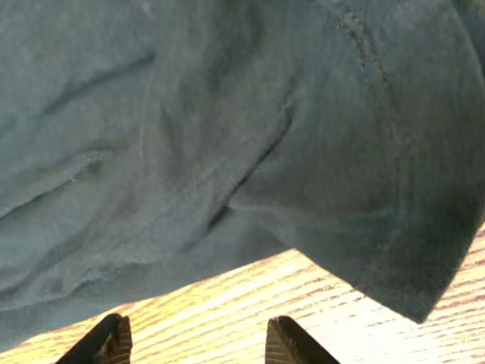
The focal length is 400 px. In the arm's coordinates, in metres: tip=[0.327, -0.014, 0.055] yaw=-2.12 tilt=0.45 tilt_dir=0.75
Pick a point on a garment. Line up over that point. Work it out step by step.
Garment: pixel (139, 128)
Spot straight below the gripper: (268, 235)
Offset right in the picture ≈ -0.058 m
Offset up in the picture ≈ 0.036 m
Picture right, in the arm's axes = (cos(yaw), sin(yaw)) = (cos(-2.12), sin(-2.12)) = (-0.522, -0.853)
Picture up, in the arm's axes = (-sin(yaw), cos(yaw)) = (0.853, -0.522)
Move = offset right · picture right + offset up · picture up = -0.058 · (-0.522, -0.853) + 0.036 · (0.853, -0.522) = (0.061, 0.031) m
Target = tip + move = (0.327, -0.014) + (0.061, 0.031) = (0.388, 0.017) m
Length of the move = √(0.061² + 0.031²) = 0.068 m
Lined up before the move (within 0.02 m)? 0.068 ≥ 0.02, so no
